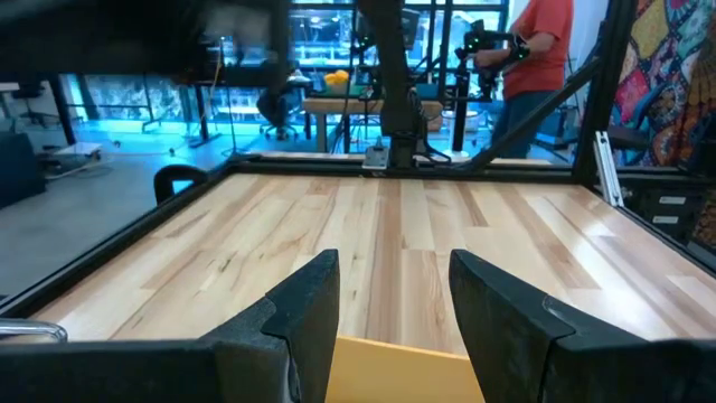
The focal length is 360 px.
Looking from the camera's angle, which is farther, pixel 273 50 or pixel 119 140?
pixel 119 140

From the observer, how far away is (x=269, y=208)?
60.6 cm

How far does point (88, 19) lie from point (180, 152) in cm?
439.2

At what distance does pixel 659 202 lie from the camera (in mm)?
727

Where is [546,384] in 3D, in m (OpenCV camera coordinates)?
(0.031, 0.030, 0.060)

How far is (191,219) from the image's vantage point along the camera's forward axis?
0.562 meters

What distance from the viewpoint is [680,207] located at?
0.733 metres

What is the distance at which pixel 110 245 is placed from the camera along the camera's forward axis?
0.454 metres

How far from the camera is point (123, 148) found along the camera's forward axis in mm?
4250

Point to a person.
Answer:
[537,56]

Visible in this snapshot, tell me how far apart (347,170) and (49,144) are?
437.1 cm

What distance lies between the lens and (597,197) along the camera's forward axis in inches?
25.86

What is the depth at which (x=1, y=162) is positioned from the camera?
280.1cm

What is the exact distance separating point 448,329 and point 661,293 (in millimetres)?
252

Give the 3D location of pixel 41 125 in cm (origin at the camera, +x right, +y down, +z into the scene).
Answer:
(-331.9, -82.4, 372.3)

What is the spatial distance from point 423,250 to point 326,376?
403 millimetres

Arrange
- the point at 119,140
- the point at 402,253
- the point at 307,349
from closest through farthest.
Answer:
the point at 307,349 → the point at 402,253 → the point at 119,140
